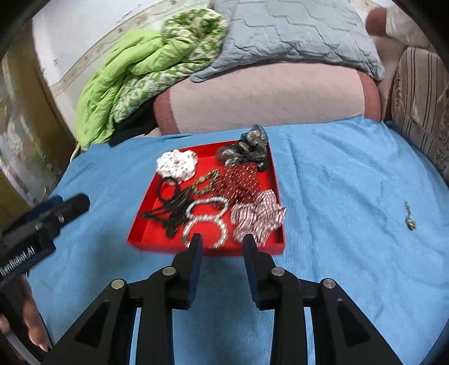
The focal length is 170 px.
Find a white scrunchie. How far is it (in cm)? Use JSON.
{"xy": [178, 165], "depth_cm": 32.8}
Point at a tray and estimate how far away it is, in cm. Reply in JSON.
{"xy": [147, 235], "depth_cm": 27.7}
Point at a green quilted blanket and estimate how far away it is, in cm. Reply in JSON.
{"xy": [145, 62], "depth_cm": 41.4}
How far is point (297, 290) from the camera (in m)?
0.062
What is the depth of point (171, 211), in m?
0.272
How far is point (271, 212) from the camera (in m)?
0.206
